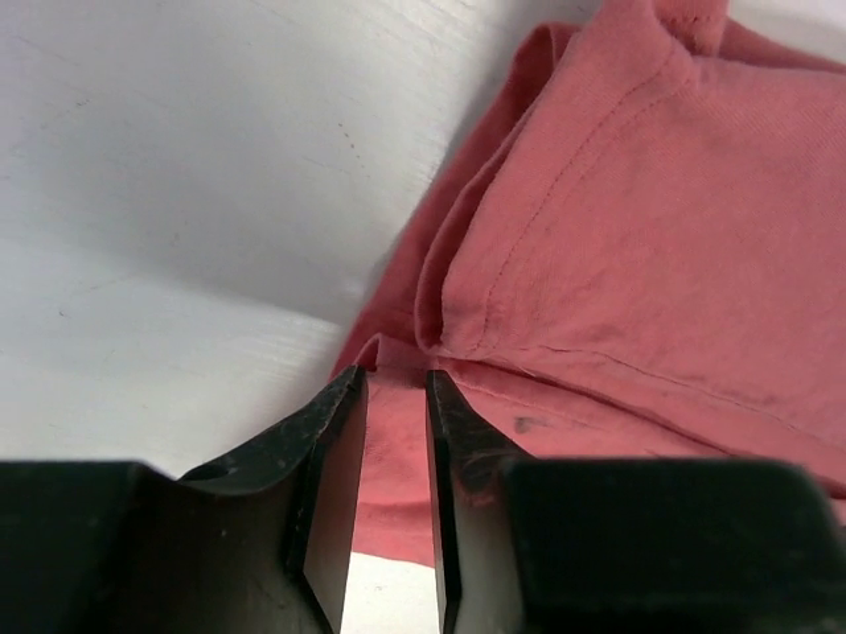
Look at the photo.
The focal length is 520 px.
Where is the fabric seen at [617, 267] left-right relative to the gripper fingers, and how far?
A) 6.7 centimetres to the left
B) 6.7 centimetres to the right
Answer: B) 6.7 centimetres to the right
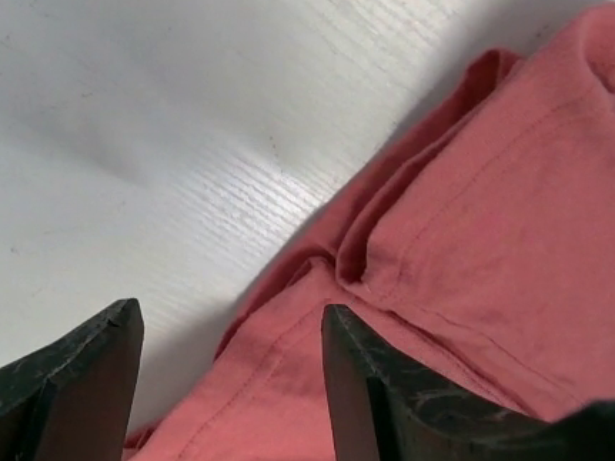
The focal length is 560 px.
Where is the fabric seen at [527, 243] left-right relative to the gripper fingers, and how far?
A) 10.4 centimetres to the left
B) 10.4 centimetres to the right
Answer: B) 10.4 centimetres to the right
